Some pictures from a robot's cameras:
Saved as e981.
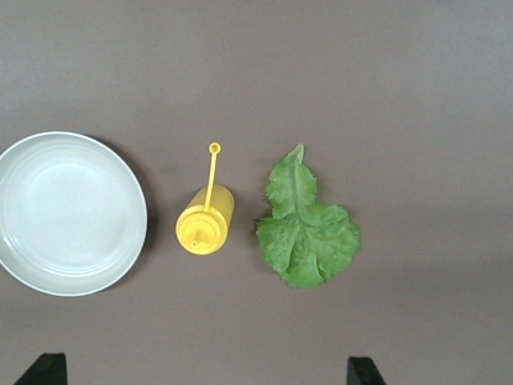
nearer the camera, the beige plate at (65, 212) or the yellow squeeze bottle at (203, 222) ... yellow squeeze bottle
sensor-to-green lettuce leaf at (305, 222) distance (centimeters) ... 57.0
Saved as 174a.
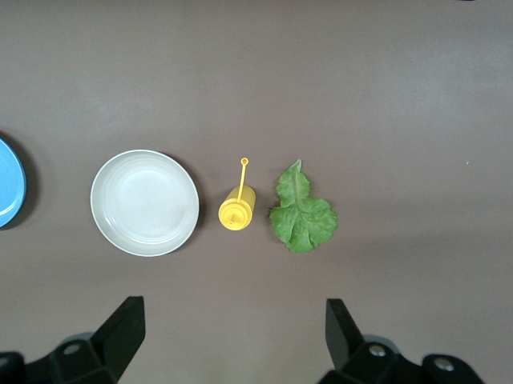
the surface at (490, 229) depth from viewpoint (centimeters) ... 57.8
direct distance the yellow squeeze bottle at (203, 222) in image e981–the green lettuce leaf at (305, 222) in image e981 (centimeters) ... 17.7
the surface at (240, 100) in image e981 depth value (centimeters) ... 56.1
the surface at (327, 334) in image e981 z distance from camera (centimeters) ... 60.9
